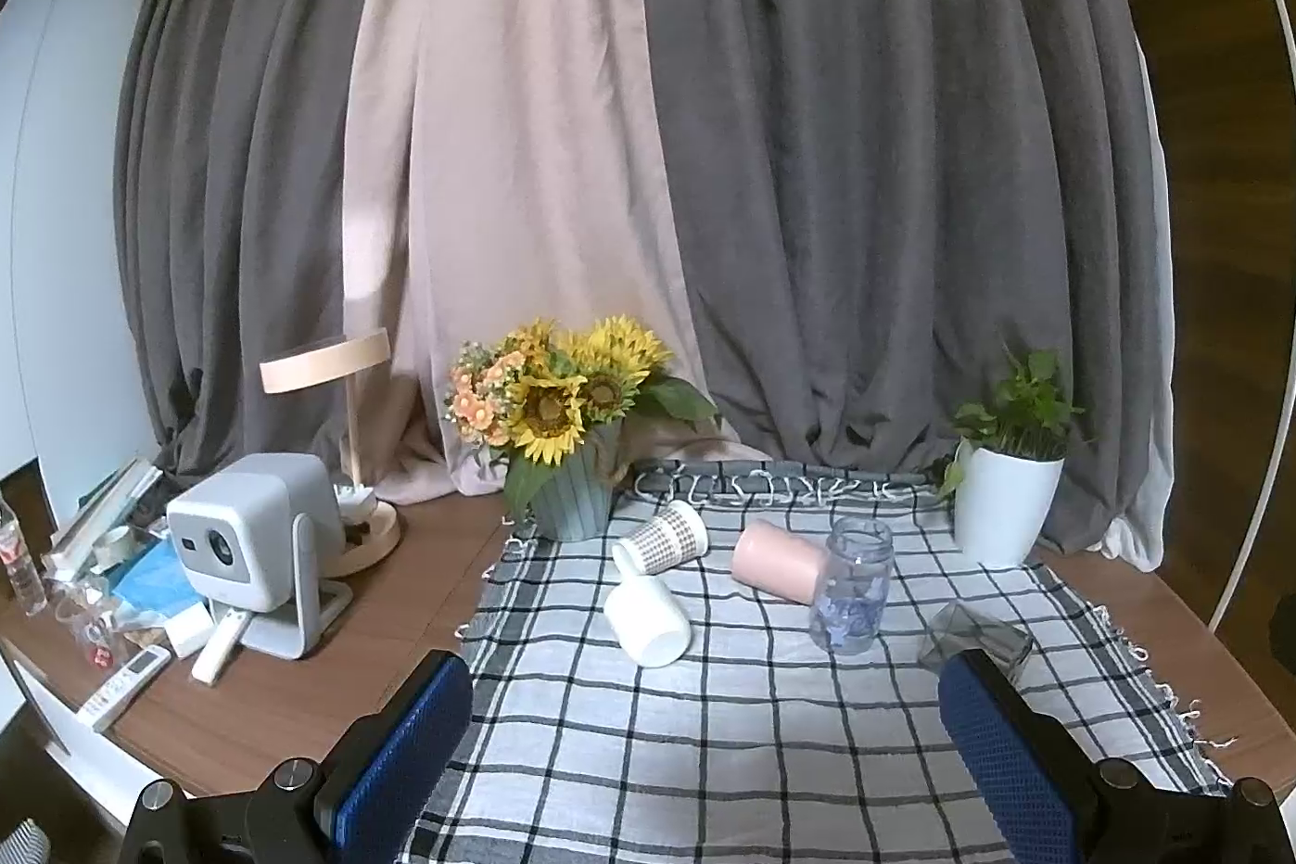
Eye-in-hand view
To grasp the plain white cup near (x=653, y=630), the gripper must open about 62 millimeters.
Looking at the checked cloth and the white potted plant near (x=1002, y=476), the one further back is the white potted plant.
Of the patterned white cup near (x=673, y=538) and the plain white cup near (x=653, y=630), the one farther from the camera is the patterned white cup.
